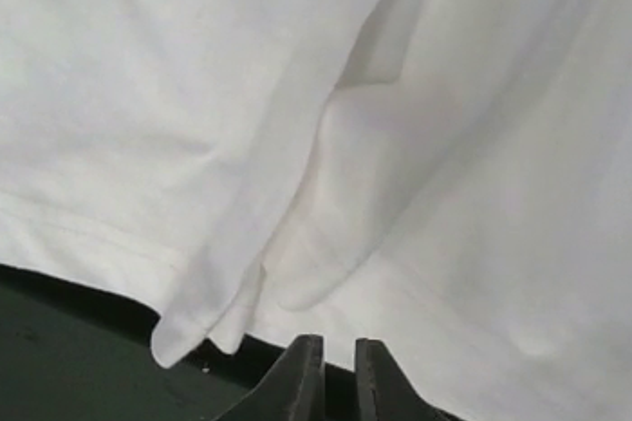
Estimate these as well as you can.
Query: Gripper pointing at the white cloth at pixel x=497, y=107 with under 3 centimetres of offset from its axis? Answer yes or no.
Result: no
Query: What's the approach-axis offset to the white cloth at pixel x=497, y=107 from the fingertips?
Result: 57 millimetres or so.
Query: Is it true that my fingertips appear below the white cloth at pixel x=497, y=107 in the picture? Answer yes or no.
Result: Yes.
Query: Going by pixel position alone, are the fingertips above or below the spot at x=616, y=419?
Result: In the shot, the fingertips are above the spot at x=616, y=419.
